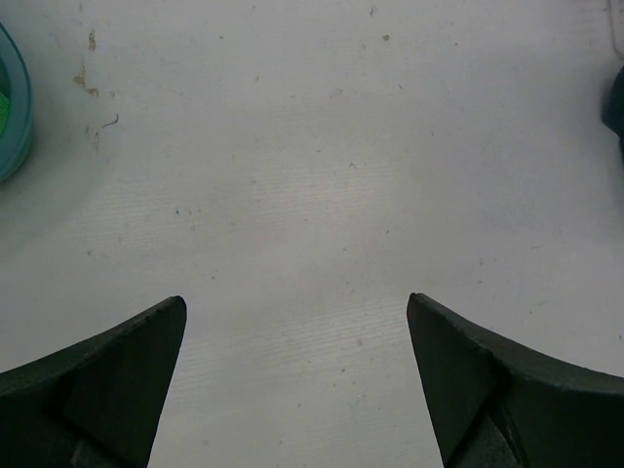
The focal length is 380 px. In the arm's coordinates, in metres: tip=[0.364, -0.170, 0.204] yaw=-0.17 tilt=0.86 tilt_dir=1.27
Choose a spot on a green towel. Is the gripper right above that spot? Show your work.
Green towel: pixel (3, 117)
Where the gripper would land: (272, 266)
Offset right in the picture ≈ -0.177 m
Offset up in the picture ≈ 0.101 m
Picture right, in the arm's axes = (cos(yaw), sin(yaw)) = (cos(-0.17), sin(-0.17)) = (0.986, -0.169)
Picture up, in the arm's axes = (-sin(yaw), cos(yaw)) = (0.169, 0.986)
Move = offset right * picture right + offset up * picture up = -0.177 * (0.986, -0.169) + 0.101 * (0.169, 0.986) = (-0.157, 0.129) m
New position = tip + move = (0.364, -0.170) + (-0.157, 0.129) = (0.207, -0.041) m
Distance to move = sqrt((-0.157)^2 + 0.129^2) = 0.203 m
Lined up (within 0.02 m)? 0.203 >= 0.02, so no
